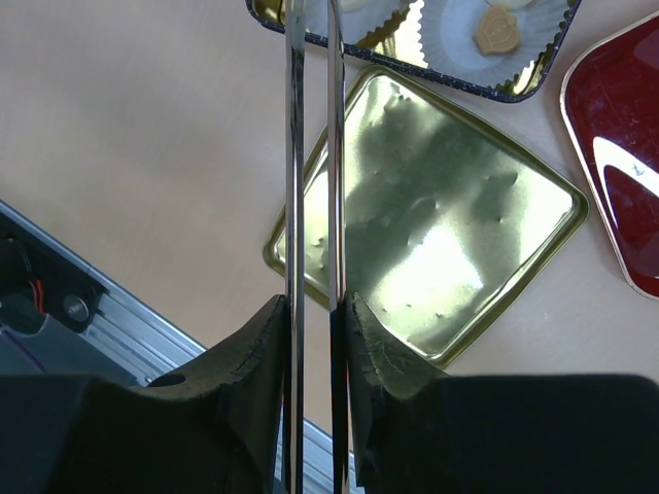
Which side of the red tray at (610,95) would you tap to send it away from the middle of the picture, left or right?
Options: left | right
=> left
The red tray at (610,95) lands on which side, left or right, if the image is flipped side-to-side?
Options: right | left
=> left
